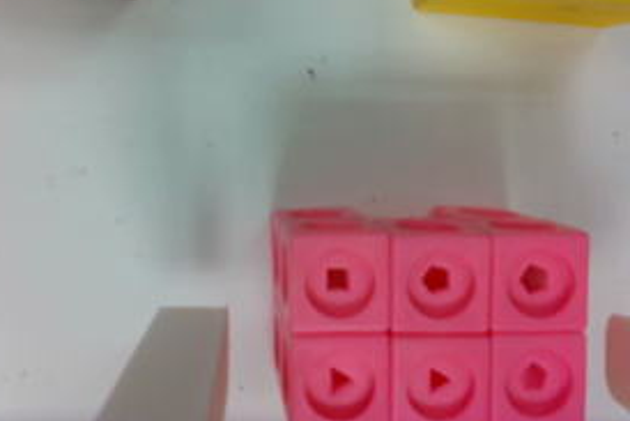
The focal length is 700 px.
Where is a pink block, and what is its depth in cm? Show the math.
Location: (440, 371)
Opposite edges: (392, 379), (488, 379)
Size in pixels = 488 − 392 = 96 px
Physical size ≈ 1.9 cm
Distance = focal length × physical size / size in pixels = 700 × 1.9 / 96 = 13.9 cm
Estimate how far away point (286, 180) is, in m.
0.17
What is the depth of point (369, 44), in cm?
17.6
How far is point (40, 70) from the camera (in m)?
0.17
